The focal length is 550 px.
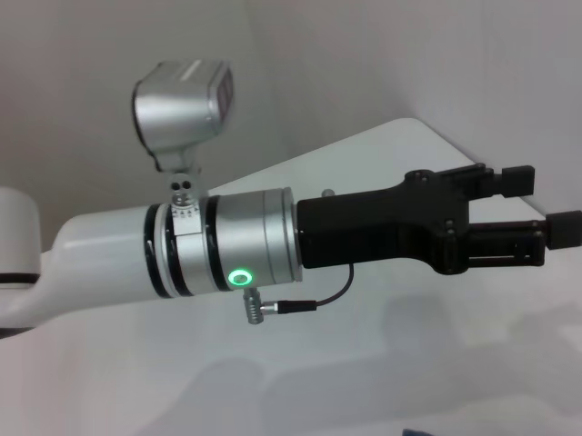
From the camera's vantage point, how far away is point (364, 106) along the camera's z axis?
935 millimetres

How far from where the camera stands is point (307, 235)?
0.931 ft

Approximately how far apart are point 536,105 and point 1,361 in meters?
0.571

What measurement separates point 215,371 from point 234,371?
0.017 m

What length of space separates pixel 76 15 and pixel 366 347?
1114mm

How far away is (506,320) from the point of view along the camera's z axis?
1.537 feet

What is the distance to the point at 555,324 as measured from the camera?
1.494ft

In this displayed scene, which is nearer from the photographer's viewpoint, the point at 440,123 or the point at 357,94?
the point at 440,123

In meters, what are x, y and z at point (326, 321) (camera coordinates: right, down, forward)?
(0.028, 0.094, 0.508)

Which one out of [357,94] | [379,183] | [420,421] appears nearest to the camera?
[420,421]

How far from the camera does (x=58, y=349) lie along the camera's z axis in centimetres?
55.8

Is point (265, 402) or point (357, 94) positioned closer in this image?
point (265, 402)

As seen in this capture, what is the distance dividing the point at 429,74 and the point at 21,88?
103.1cm

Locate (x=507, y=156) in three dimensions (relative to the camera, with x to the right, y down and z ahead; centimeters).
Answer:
(21.6, -6.4, 56.9)

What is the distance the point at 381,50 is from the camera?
2.524 ft

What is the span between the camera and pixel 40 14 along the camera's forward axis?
1.217m

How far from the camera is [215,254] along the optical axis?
0.929 feet

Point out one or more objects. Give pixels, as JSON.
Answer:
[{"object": "green light", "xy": [239, 276]}]
